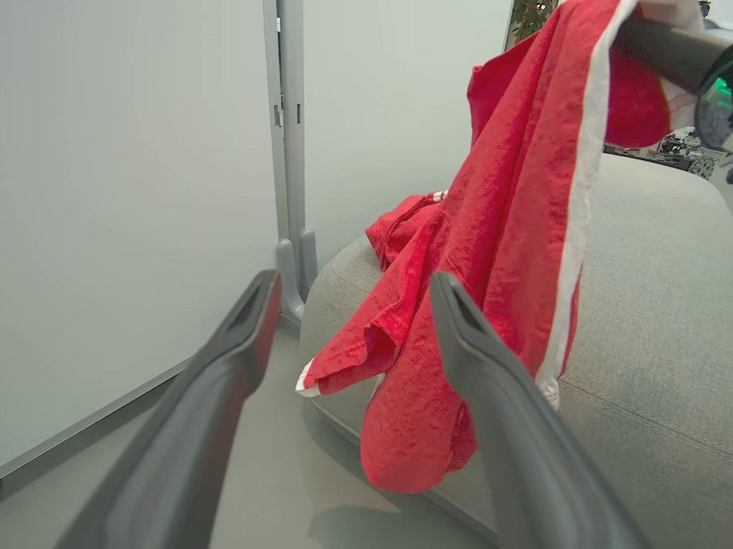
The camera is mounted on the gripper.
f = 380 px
Distance of the point at (253, 319) from the lens, in m? It's about 0.083 m away.
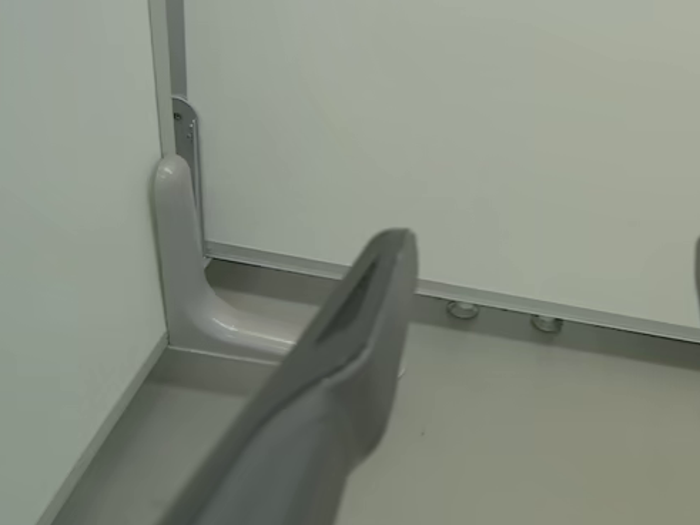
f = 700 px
Distance of the point at (287, 246) from the lens, in m? It's about 0.769 m away.
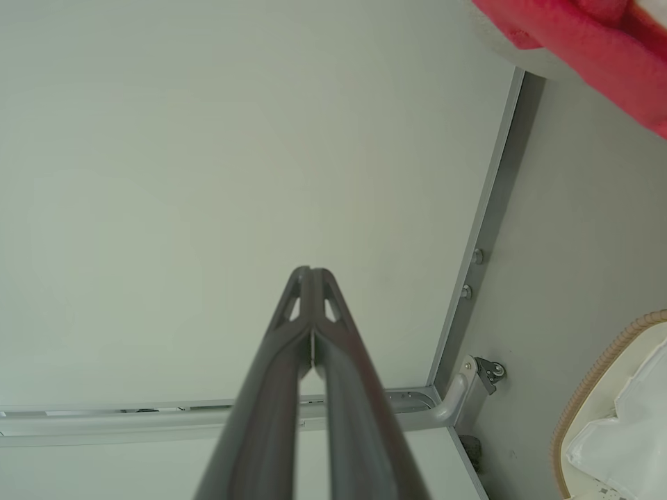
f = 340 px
Distance of the point at (76, 97) from the lens, in m? It's about 0.509 m away.
